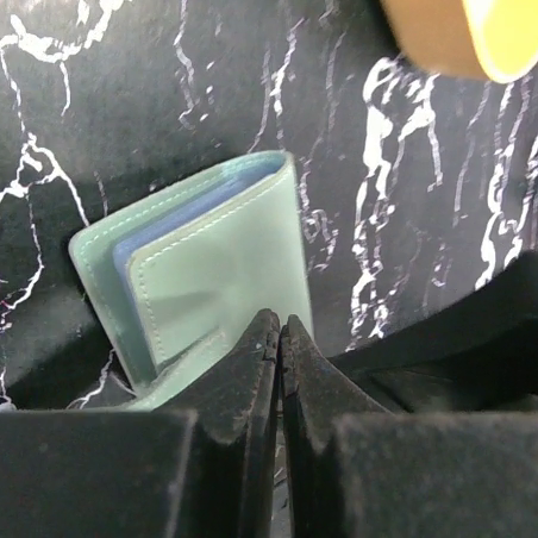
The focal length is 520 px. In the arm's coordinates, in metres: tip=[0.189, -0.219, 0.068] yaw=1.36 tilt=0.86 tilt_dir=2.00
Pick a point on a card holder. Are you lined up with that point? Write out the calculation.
Card holder: pixel (188, 261)
Going straight down, the gripper lands at: (220, 286)
Gap right in the image ~ -0.012 m
Gap up in the image ~ 0.013 m
Image right, in the arm's axes = (cos(yaw), sin(yaw)) = (cos(1.36), sin(1.36)) = (0.209, 0.978)
Image up, in the arm's axes = (-sin(yaw), cos(yaw)) = (-0.978, 0.209)
Move = gap right * image right + gap up * image up = -0.012 * (0.209, 0.978) + 0.013 * (-0.978, 0.209) = (-0.015, -0.009) m
Target = tip + move = (0.189, -0.219) + (-0.015, -0.009) = (0.174, -0.228) m
Distance to move = sqrt((-0.015)**2 + (-0.009)**2) = 0.017 m
Lined up (within 0.02 m)? 0.017 < 0.02, so yes
